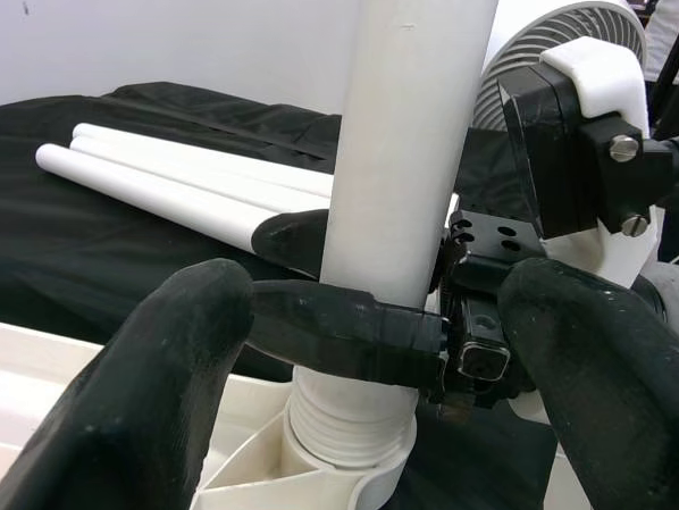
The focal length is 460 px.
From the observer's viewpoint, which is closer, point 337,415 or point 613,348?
point 613,348

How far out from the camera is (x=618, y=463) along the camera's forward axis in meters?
0.07

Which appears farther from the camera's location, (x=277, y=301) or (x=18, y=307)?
(x=18, y=307)

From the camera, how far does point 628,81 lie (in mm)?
112

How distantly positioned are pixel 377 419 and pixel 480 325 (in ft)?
0.19

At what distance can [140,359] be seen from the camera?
0.204ft

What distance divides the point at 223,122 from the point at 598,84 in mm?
409

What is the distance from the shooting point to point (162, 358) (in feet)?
0.21

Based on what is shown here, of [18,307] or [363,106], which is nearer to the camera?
[363,106]

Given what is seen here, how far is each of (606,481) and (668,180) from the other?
83 millimetres

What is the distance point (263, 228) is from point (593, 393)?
15.0 centimetres

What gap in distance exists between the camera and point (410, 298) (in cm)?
14.4

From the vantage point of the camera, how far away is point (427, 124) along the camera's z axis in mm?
123

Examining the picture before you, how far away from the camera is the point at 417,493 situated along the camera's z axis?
0.691ft

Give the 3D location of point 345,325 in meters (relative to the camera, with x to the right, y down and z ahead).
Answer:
(0.002, 0.019, 0.127)

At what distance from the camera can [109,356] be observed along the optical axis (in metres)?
0.06

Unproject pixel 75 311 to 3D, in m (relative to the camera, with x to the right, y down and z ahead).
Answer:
(-0.165, 0.035, 0.286)

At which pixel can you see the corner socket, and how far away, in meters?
(376,486), 0.182 meters
